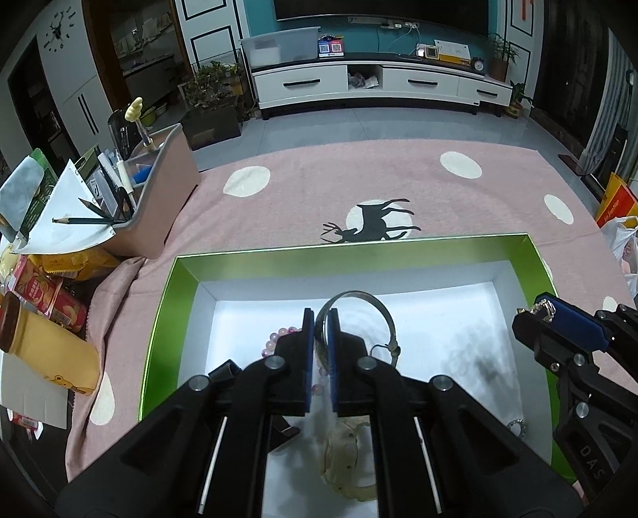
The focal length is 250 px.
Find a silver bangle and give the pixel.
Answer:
(374, 301)

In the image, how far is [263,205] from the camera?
294mm

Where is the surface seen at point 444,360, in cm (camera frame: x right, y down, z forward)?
(10.1, 8.7, 16.4)

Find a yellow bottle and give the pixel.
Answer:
(48,351)

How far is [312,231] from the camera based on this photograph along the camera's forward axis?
262mm

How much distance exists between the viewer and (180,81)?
2.46 m

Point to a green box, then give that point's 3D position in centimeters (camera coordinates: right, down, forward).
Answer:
(168,303), at (-10.4, 3.5, 14.4)

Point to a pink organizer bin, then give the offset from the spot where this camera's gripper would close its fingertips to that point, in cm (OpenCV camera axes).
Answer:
(160, 199), offset (-20.0, -10.1, 12.7)

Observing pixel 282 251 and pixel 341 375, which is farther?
pixel 282 251

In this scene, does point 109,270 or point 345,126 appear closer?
point 109,270

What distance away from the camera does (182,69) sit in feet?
7.58

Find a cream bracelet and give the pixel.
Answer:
(343, 458)

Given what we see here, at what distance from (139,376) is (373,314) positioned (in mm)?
237

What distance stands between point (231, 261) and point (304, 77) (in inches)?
62.04

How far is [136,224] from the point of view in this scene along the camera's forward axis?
0.715 feet

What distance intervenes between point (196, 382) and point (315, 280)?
4.96 inches

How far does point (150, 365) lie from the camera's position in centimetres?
11.4

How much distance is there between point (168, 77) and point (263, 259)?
3818 mm

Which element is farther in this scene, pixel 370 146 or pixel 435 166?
pixel 370 146

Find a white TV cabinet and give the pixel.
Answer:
[379, 84]

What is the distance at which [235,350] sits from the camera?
18.6cm

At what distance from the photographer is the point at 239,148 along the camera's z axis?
1311mm

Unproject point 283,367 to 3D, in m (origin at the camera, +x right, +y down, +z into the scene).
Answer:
(-0.012, 0.040, 0.078)
